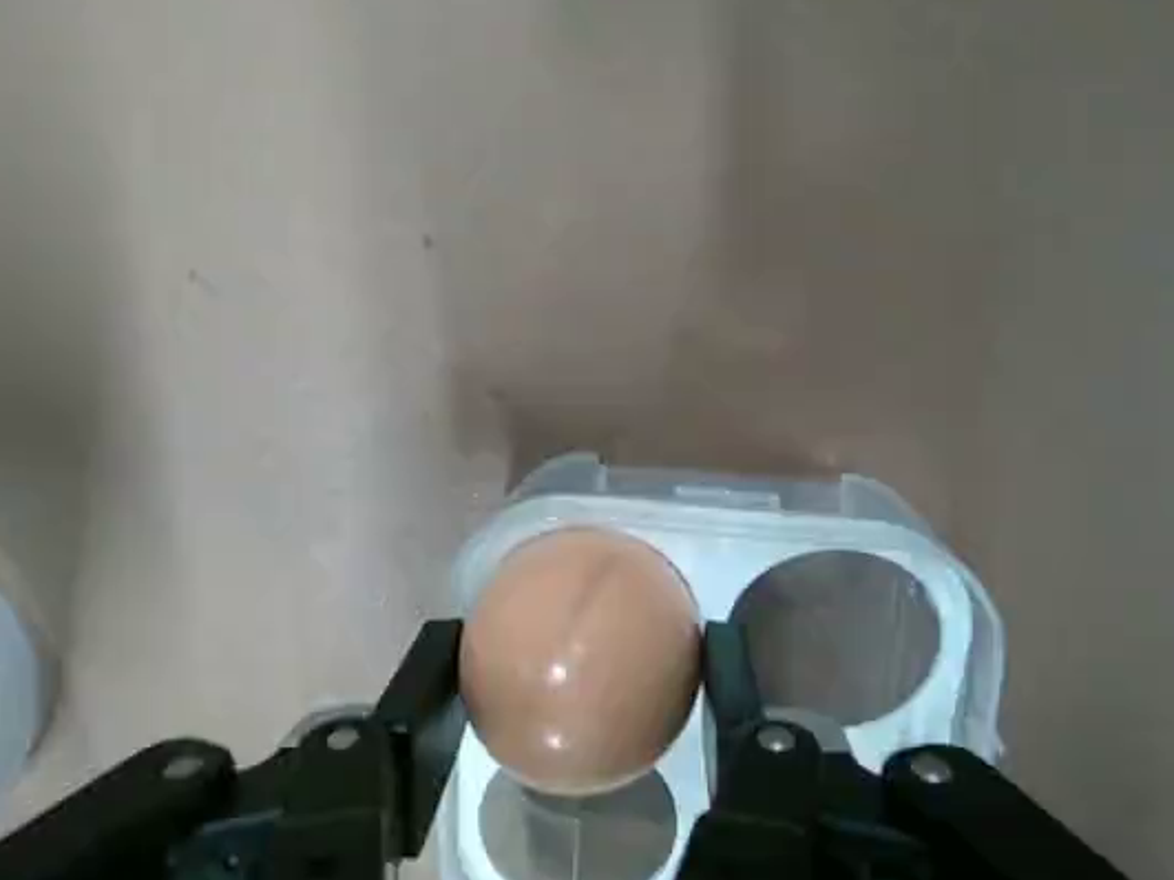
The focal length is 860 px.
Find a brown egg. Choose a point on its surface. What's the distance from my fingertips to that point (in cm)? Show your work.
Where the fingertips would meet: pixel (586, 666), depth ≈ 15.6 cm
Brown egg: pixel (578, 657), depth ≈ 12.9 cm
Forward = object depth - fingertip depth = 12.9 - 15.6 = -2.7 cm
Right of the fingertips ≈ 0.0 cm
Down from the fingertips ≈ -1.0 cm
Straight-line distance = √(forward² + right² + down²) = √((-2.7)² + 0.0² + (-1.0)²) = 2.9 cm
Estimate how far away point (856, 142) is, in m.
0.17
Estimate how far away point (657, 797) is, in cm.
17.6
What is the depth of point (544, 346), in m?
0.18
